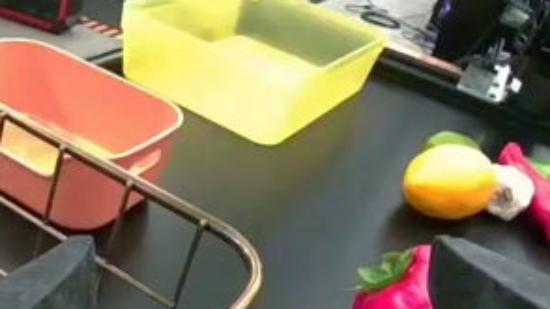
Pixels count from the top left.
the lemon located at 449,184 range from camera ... 0.442 m
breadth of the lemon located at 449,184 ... 0.066 m
